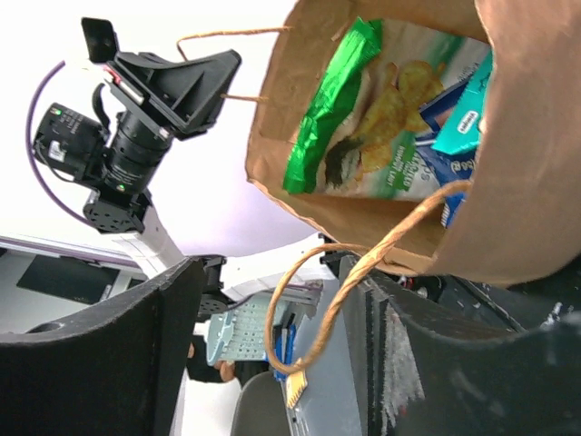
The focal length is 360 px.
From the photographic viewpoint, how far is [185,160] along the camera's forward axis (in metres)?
0.77

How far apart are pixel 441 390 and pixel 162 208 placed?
824 millimetres

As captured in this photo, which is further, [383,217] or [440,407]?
[383,217]

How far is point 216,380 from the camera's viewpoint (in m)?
2.31

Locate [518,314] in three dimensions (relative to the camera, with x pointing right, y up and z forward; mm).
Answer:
(248, -102, 385)

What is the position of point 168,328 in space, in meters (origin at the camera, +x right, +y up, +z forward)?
(-0.037, -0.032, 0.108)

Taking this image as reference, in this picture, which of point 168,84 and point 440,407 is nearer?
point 440,407

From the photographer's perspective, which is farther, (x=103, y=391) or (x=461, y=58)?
(x=461, y=58)

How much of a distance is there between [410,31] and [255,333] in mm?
869

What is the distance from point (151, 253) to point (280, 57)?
31.4 cm

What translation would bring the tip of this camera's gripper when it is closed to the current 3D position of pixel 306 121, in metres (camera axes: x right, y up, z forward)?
(0.021, 0.103, 0.159)

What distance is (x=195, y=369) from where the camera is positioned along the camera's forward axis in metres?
2.25

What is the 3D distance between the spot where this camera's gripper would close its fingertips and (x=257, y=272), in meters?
0.43

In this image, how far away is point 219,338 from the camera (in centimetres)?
98.1

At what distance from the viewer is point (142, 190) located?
41.5 cm

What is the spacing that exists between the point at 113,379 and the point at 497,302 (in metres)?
0.44

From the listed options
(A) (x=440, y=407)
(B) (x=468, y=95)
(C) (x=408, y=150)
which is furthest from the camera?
(C) (x=408, y=150)

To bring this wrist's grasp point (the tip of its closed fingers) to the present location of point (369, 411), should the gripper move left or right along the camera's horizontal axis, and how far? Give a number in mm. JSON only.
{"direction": "right", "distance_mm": 33}

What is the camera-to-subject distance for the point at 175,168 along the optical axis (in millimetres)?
777

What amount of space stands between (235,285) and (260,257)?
6.1cm

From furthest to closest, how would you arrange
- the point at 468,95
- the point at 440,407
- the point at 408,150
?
the point at 408,150
the point at 468,95
the point at 440,407

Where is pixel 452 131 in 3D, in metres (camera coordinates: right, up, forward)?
(0.135, 0.075, 0.297)

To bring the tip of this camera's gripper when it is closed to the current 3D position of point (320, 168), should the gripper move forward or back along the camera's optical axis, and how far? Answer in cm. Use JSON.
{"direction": "forward", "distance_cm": 22.1}

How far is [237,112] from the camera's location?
738 millimetres

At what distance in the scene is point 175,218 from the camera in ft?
2.75

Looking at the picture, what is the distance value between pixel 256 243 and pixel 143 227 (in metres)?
0.44

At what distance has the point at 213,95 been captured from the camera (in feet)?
1.09
